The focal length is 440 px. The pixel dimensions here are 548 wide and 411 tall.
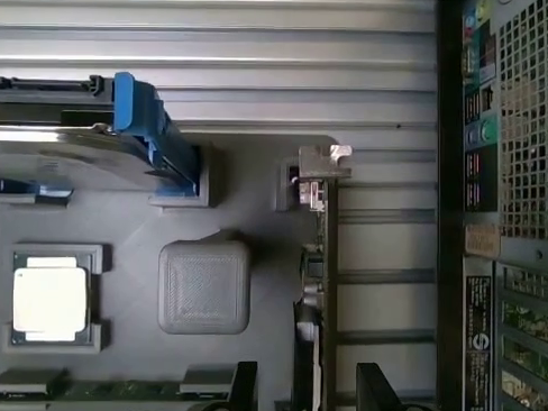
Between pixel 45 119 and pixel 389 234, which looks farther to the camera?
pixel 389 234

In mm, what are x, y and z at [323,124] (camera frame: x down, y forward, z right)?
(-54, 291, 33)

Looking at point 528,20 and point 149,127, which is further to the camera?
point 528,20

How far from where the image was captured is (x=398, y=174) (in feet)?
0.957

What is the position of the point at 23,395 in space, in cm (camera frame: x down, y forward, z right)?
(10.7, 24.6, -14.1)

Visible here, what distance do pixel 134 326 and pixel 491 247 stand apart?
21.4 cm

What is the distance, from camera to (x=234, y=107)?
0.289m

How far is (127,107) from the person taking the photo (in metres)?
0.119

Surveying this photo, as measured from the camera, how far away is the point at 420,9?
0.296 meters

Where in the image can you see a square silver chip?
(49,301)

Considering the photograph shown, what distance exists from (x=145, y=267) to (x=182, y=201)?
0.060 meters

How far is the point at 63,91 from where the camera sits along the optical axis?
128 millimetres

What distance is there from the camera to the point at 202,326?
0.455ft

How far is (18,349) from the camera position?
0.839ft

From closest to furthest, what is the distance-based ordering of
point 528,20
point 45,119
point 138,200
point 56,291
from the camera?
1. point 45,119
2. point 528,20
3. point 56,291
4. point 138,200

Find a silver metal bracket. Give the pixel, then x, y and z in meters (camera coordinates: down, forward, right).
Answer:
(321, 164), at (-0.015, 0.160, 0.017)

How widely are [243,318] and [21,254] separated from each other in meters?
0.185

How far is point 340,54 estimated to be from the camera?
0.961ft

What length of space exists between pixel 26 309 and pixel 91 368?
0.175ft
